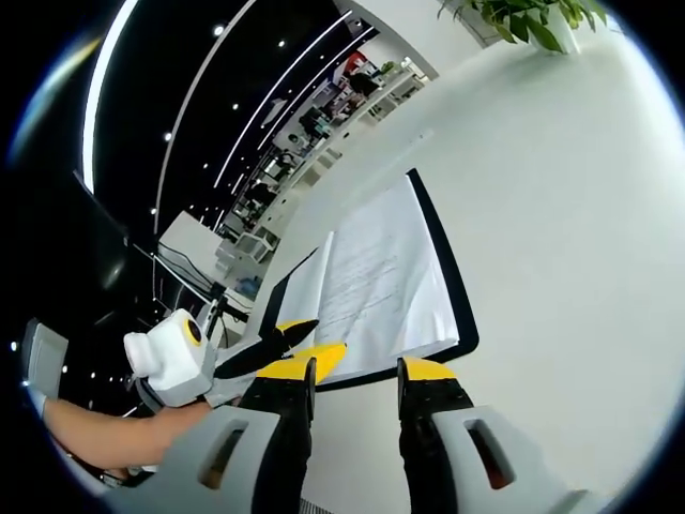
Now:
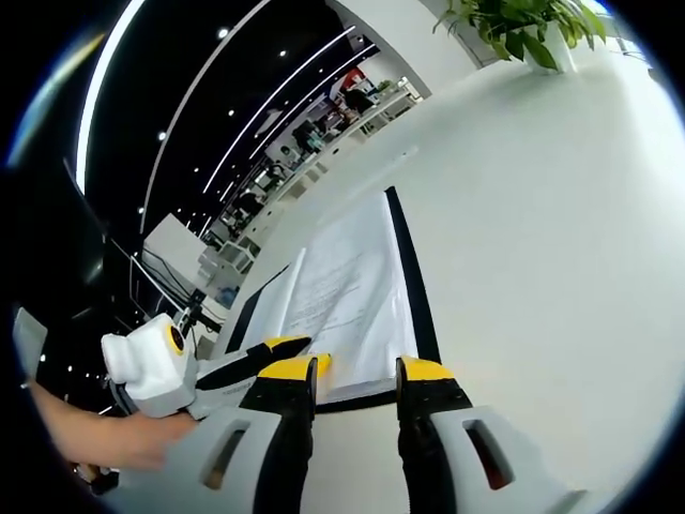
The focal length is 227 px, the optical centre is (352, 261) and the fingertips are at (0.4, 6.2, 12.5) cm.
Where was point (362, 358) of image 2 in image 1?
[407, 328]
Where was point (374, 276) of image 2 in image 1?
[407, 254]
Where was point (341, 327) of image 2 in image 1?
[381, 302]
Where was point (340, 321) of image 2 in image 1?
[380, 297]
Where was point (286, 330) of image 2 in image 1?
[322, 309]
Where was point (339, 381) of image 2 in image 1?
[387, 352]
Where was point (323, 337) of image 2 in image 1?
[365, 314]
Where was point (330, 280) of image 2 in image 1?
[363, 259]
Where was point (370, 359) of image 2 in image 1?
[418, 327]
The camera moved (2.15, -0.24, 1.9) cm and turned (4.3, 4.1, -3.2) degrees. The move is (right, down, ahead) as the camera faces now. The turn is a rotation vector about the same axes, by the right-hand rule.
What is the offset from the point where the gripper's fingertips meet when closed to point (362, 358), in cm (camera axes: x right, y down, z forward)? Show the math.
Match in image 1: (407, 328)
Lens distortion: too large to triangulate
Depth by eye ~ 15.9 cm
Right of the camera ~ 0.7 cm
Down from the camera ~ 7.3 cm
Offset = (right, down, depth) - fingertips = (0.7, 7.3, 15.9) - (0.4, 6.2, 12.5) = (0.3, 1.1, 3.4) cm
Would closing now pinch that exact spot? no
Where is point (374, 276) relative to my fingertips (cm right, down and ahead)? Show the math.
Match in image 1: (407, 254)
Lens distortion: too large to triangulate
Depth by eye ~ 22.5 cm
Right of the camera = (x - centre x) * depth / focal length = (374 - 352) * 22.5 / 227 = 2.2 cm
Down from the camera = (y - centre y) * depth / focal length = (276 - 261) * 22.5 / 227 = 1.5 cm
Offset = (right, down, depth) - fingertips = (2.2, 1.5, 22.5) - (0.4, 6.2, 12.5) = (1.8, -4.7, 10.0) cm
Would closing now pinch that exact spot? no
